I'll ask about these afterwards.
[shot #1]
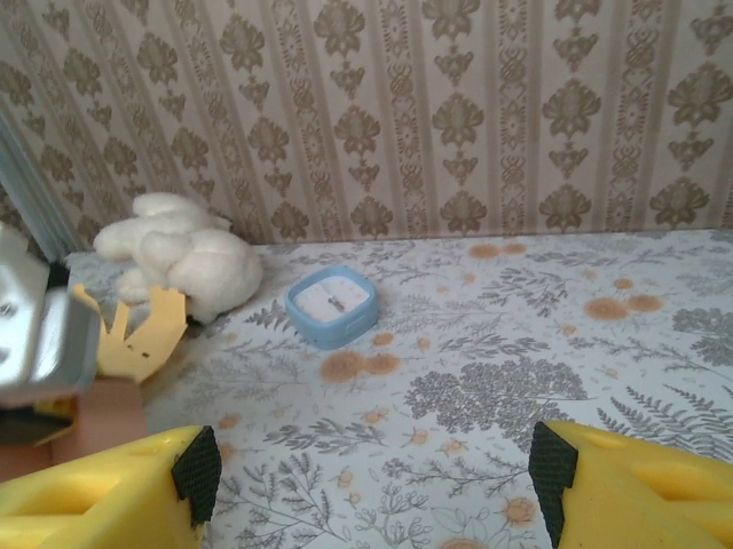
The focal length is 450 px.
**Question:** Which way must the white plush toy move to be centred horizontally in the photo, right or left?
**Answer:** right

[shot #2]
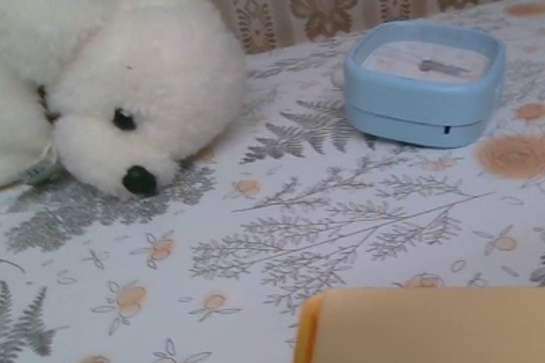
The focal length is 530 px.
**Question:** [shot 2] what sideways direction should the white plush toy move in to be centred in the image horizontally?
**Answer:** right

